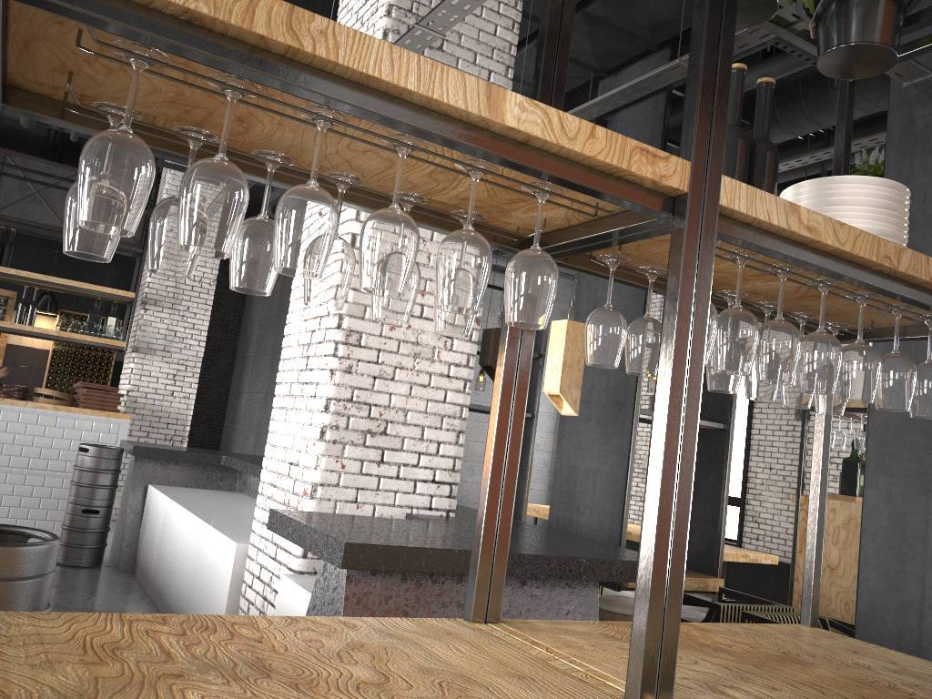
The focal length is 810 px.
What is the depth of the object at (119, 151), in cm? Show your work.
Edge pixels: (148, 47), (101, 233)
Actual size: about 27.8 cm
Apparent size = sqrt((148 - 101)^2 + (233 - 47)^2) = 192 px
Depth = focal length * actual size / apparent size = 810 * 27.8 / 192 = 117.3 cm
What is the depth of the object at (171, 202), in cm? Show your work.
Edge pixels: (185, 126), (158, 271)
Actual size: about 27.1 cm
Apparent size = sqrt((185 - 158)^2 + (271 - 126)^2) = 147 px
Depth = focal length * actual size / apparent size = 810 * 27.1 / 147 = 149.3 cm
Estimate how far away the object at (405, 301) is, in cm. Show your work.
Edge pixels: (420, 195), (387, 323)
Actual size: about 27.9 cm
Apparent size = sqrt((420 - 387)^2 + (323 - 195)^2) = 132 px
Depth = focal length * actual size / apparent size = 810 * 27.9 / 132 = 171.2 cm
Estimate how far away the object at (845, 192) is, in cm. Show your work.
Edge pixels: (780, 196), (909, 189)
Actual size: about 36.4 cm
Apparent size = sqrt((909 - 780)^2 + (196 - 189)^2) = 129 px
Depth = focal length * actual size / apparent size = 810 * 36.4 / 129 = 228.6 cm
